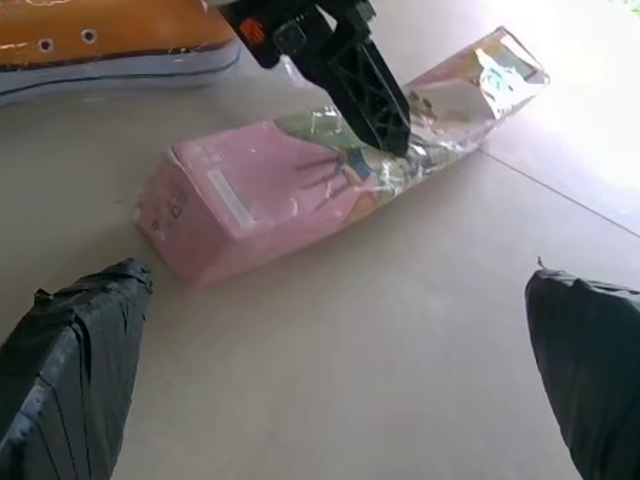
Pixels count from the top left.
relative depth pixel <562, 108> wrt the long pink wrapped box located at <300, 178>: 15cm
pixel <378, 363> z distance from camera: 22cm
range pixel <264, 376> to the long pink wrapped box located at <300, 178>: 9cm
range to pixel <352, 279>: 24cm
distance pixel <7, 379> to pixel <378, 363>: 18cm
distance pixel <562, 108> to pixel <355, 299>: 25cm
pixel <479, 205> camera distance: 30cm
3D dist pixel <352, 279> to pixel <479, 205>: 9cm
